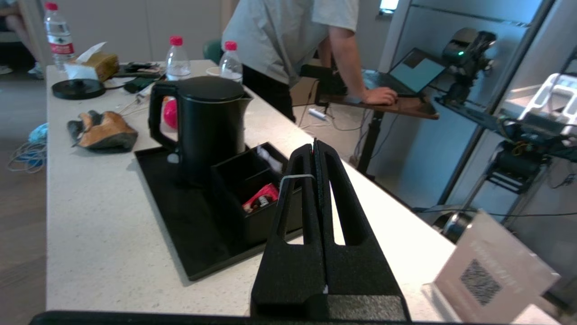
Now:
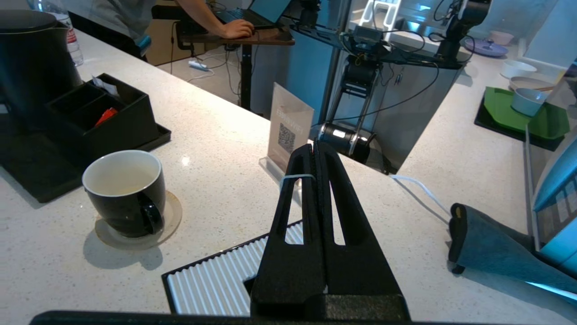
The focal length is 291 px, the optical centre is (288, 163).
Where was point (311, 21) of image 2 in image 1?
[462, 96]
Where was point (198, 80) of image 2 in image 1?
[314, 127]
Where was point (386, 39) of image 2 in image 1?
[566, 132]
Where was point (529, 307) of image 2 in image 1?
out of view
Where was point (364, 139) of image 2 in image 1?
hidden
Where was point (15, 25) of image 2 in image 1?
[212, 95]
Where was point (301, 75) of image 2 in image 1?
[430, 146]
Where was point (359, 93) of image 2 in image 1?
[509, 186]
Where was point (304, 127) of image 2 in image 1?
[523, 286]
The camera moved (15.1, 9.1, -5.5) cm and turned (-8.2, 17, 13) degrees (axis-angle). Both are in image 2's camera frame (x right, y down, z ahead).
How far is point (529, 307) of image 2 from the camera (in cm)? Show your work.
In image 1: out of view, so can't triangulate
Estimated depth: about 38.3 cm
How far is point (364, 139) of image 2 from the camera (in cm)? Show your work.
In image 1: hidden, so can't triangulate
Estimated depth: about 170.0 cm
